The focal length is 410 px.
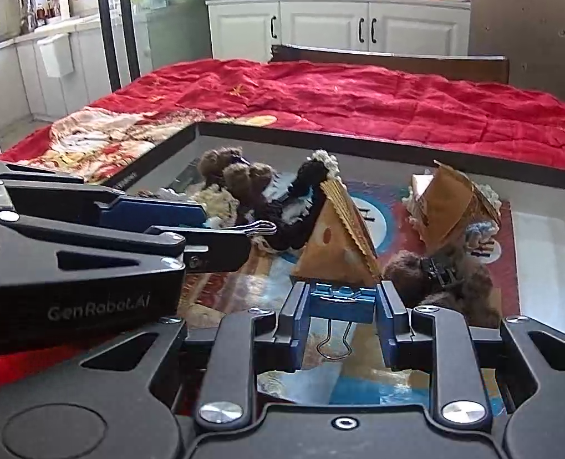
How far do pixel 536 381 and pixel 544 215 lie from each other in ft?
0.78

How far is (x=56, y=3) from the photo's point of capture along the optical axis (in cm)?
293.7

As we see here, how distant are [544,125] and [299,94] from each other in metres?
0.30

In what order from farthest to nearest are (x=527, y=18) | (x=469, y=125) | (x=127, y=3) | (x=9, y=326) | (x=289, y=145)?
(x=127, y=3) → (x=527, y=18) → (x=469, y=125) → (x=289, y=145) → (x=9, y=326)

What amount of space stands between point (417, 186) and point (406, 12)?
160.6cm

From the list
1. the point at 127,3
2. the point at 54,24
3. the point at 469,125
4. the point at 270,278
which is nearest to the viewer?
the point at 270,278

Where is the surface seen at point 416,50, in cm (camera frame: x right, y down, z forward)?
(55.4, -75.5, 156.4)

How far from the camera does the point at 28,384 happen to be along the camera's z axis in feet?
0.20

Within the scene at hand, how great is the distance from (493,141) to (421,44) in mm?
1413

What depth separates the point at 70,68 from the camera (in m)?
2.50

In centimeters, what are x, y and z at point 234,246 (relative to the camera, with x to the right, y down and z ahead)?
(-2.2, 0.8, 18.5)

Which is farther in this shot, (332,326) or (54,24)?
(54,24)

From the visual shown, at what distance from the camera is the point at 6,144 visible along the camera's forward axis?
9.262ft

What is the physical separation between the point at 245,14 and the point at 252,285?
77.92 inches

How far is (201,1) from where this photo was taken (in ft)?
6.76

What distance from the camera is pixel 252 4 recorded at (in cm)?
181.8

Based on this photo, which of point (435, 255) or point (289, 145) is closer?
point (435, 255)

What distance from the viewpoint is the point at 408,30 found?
5.046 feet

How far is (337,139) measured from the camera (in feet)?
1.01

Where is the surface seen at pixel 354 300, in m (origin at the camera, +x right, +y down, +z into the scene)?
(0.022, 0.023, 0.127)

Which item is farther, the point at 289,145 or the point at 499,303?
the point at 289,145

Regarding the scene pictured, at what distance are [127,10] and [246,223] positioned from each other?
6.134ft

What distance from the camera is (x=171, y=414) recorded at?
58 mm
